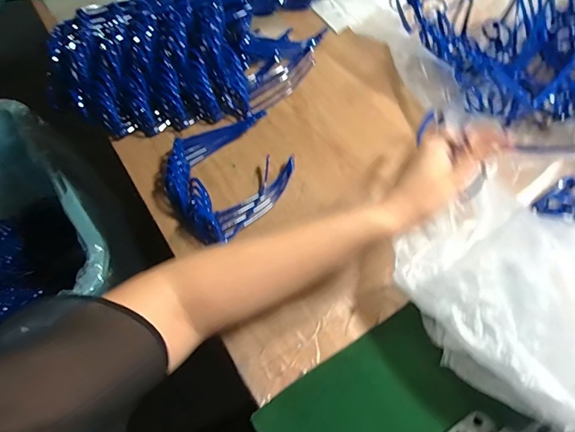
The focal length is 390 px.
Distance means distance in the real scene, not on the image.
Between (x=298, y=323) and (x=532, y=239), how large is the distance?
23.5cm

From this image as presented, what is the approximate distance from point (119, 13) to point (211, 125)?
6.80 inches

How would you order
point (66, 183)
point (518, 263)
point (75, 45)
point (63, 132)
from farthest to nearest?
point (63, 132) → point (66, 183) → point (75, 45) → point (518, 263)

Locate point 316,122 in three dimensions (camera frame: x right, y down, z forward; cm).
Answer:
(4.1, -13.0, 54.0)

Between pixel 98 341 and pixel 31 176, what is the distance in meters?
0.674

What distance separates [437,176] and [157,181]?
1.120 feet

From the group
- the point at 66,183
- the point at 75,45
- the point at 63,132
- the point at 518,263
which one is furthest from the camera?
the point at 63,132

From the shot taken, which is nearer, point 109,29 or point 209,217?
point 209,217

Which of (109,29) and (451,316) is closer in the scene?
(451,316)

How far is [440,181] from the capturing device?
316 mm

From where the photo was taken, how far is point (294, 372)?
15.67 inches

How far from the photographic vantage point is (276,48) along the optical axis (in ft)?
1.840

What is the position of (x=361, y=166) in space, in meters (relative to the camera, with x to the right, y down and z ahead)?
(0.096, -0.065, 0.509)

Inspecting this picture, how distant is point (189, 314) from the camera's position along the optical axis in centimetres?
31.8

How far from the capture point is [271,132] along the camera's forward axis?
51.8cm

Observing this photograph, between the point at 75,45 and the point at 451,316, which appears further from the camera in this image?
the point at 75,45

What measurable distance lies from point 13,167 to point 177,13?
1.631 feet

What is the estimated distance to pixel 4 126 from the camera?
0.713m

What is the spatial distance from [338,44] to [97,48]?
1.122 feet

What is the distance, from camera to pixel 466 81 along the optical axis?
1.703ft

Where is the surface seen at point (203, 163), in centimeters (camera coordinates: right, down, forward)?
(-10.8, -6.7, 50.1)

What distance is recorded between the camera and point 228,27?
1.706ft

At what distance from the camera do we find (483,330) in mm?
326
